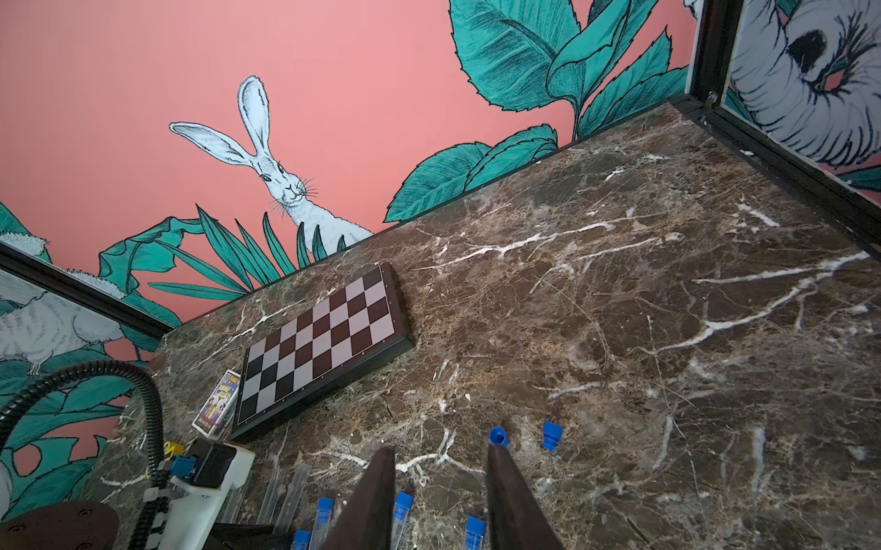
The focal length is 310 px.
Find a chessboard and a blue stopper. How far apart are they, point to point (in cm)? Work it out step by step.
Chessboard: pixel (350, 335), depth: about 42.5 cm
Blue stopper: pixel (497, 434), depth: about 29.2 cm
Gap in the image plane: about 18.8 cm
Depth gap = 42.5 - 29.2 = 13.3 cm
Straight-line distance = sqrt(gap in the image plane^2 + depth gap^2) = sqrt(18.8^2 + 13.3^2) = 23.0 cm
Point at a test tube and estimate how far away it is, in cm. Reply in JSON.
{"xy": [405, 501], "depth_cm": 29.6}
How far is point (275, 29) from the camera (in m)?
0.39
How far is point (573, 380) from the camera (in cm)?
30.0
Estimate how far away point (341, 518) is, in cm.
6.6
